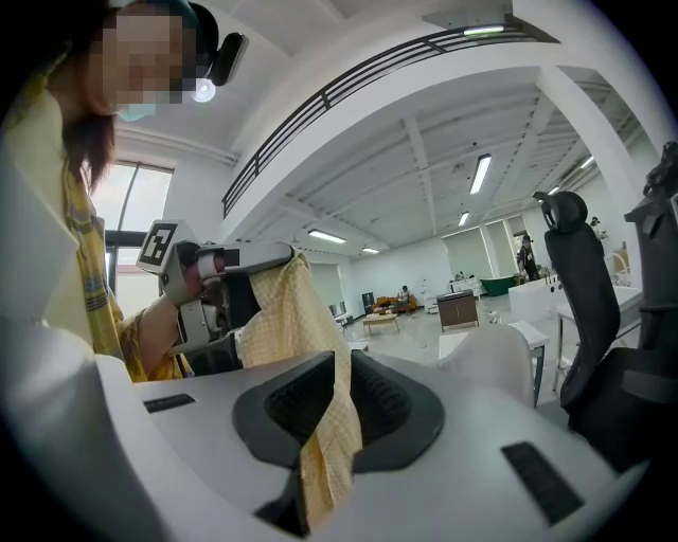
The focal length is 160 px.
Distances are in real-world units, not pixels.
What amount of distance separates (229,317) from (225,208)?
404.1 centimetres

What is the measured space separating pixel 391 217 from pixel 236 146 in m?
4.18

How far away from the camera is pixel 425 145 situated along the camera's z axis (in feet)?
5.29

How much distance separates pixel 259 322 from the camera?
163 mm

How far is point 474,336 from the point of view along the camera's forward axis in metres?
0.47

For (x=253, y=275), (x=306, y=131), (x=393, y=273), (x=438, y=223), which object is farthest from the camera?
(x=393, y=273)

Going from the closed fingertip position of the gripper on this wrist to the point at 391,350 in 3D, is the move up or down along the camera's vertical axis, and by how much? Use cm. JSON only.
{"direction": "down", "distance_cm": 146.8}

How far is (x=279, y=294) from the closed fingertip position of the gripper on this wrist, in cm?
10.0

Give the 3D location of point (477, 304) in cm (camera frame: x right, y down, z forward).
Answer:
(417.1, 95.8, 394.6)

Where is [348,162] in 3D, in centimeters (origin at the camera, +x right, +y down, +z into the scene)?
(10.0, -143.0, 182.3)

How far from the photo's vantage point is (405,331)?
12.243 ft

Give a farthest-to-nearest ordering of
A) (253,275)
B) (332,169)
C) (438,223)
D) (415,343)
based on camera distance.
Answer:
1. (438,223)
2. (415,343)
3. (332,169)
4. (253,275)

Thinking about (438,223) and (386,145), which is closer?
(386,145)

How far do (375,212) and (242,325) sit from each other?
3601 mm

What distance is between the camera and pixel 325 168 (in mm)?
1872

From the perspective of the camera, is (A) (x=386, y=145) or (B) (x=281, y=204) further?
(B) (x=281, y=204)

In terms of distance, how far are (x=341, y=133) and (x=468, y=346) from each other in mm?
1708

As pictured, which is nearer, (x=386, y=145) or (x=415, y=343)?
(x=386, y=145)

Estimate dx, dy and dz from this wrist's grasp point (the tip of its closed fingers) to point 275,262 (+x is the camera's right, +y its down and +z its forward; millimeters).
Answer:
(-64, -65, 63)

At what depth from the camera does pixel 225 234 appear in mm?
2534

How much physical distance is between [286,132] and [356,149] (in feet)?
3.88

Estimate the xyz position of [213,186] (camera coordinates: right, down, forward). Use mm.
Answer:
(-2929, -1994, 2851)

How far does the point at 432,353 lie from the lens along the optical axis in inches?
89.97

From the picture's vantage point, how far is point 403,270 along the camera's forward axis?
5660 millimetres

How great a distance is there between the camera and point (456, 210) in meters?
3.83

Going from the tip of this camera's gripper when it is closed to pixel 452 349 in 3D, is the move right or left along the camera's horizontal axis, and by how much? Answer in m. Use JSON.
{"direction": "right", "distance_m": 0.762}

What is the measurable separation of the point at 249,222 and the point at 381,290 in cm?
501.1
